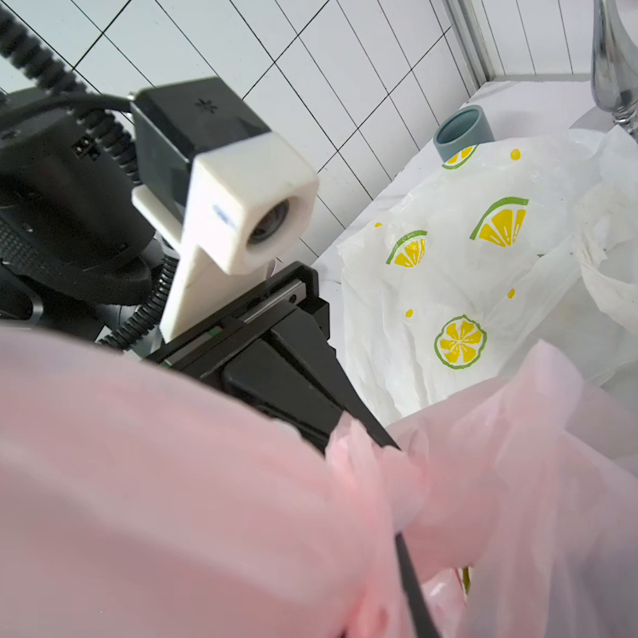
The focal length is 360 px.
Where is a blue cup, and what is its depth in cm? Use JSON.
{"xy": [464, 131], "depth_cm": 53.8}
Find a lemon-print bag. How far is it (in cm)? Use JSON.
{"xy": [528, 246], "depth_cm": 40.6}
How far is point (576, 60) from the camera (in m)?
0.546
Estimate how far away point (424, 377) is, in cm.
40.6
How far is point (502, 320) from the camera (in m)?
0.387
